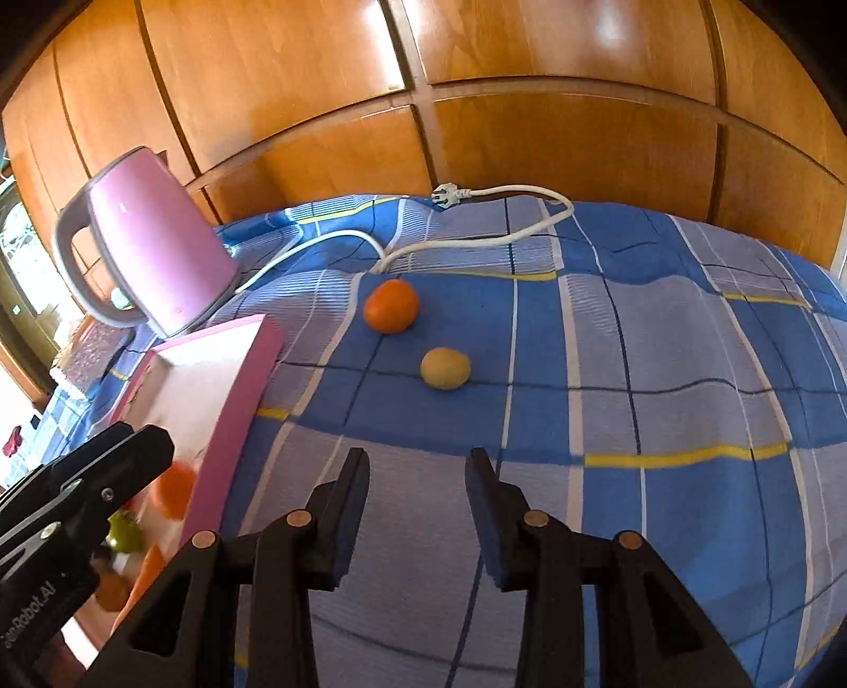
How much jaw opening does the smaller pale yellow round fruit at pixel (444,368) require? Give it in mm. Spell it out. Thirty-one millimetres
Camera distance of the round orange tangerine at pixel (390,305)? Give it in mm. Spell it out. Two hundred twenty-six millimetres
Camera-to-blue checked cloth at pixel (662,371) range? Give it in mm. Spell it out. One hundred sixty-six millimetres
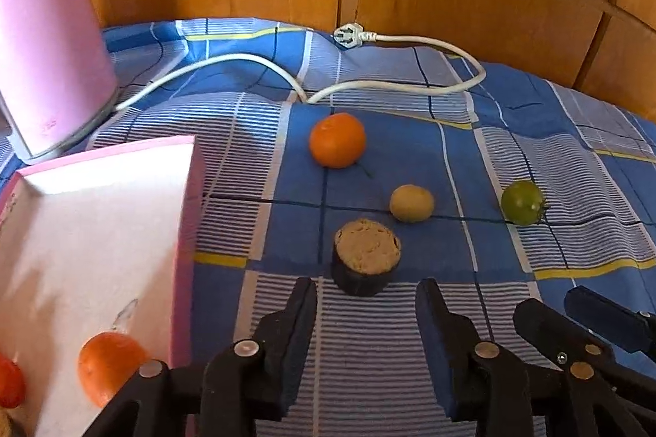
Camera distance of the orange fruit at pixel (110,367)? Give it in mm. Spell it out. Eighty-eight millimetres
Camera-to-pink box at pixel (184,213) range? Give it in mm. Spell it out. One hundred fifty-three millimetres
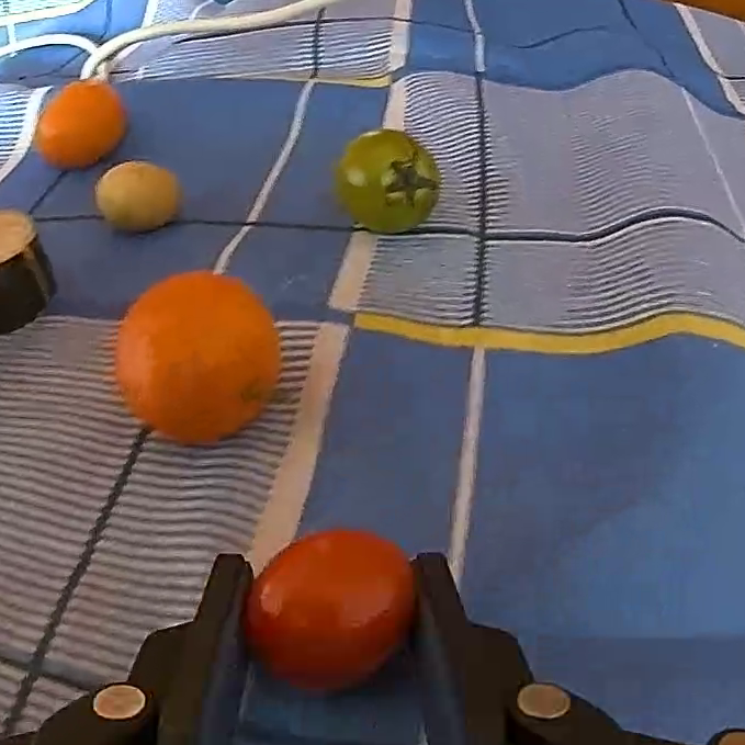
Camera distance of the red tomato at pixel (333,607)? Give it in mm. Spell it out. One hundred two millimetres
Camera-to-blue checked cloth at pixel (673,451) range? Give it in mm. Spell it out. One hundred forty-one millimetres
